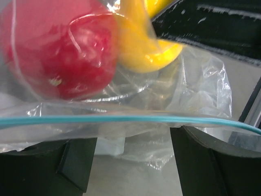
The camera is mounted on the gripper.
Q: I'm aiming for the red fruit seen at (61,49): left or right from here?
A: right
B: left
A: B
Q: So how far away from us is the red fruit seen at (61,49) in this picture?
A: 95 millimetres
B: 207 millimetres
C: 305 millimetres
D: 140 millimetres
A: A
